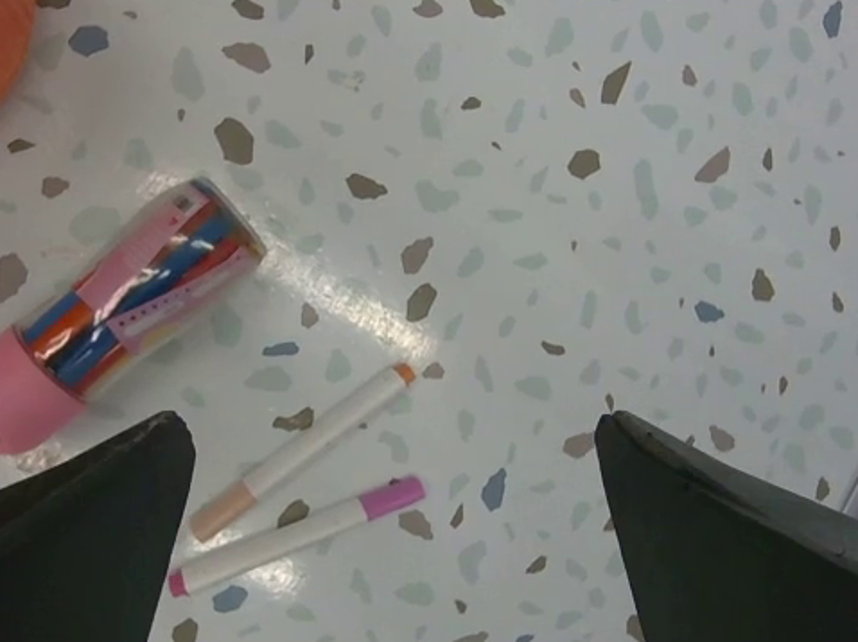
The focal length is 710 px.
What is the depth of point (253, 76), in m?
0.312
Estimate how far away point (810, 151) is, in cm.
39.9
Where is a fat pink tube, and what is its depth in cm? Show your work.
Location: (108, 325)
Edge pixels: (71, 287), (132, 358)
Apparent span = √((132 − 71)² + (358 − 287)²) = 94 px
Actual span ≈ 3.5 cm
Depth = focal length × actual span ÷ apparent span = 710 × 3.5 ÷ 94 = 26.4 cm
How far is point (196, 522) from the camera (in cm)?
31.6
